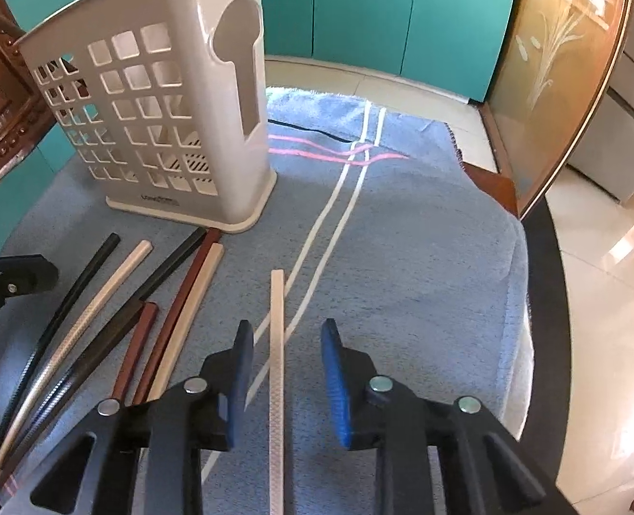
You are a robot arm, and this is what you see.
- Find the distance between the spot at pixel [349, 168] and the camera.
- about 20.8 cm
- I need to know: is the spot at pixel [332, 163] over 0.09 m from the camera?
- yes
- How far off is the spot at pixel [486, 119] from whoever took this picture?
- about 108.1 cm
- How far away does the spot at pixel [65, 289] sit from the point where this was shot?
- about 14.9 cm
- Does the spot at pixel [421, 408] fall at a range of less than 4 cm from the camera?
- no
